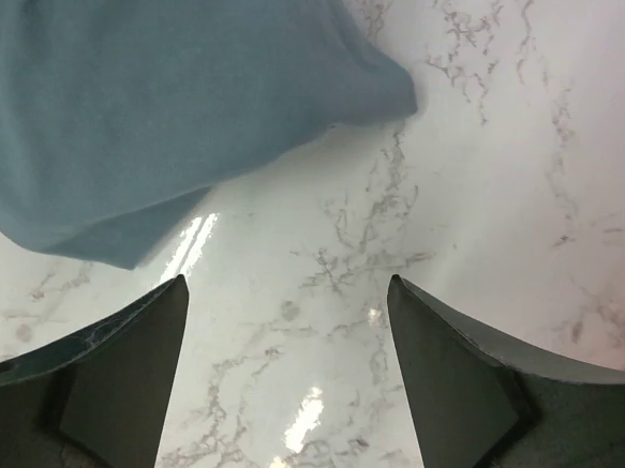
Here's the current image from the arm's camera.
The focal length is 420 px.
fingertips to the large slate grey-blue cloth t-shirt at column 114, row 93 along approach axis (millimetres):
99
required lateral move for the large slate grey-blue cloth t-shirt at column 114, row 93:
left
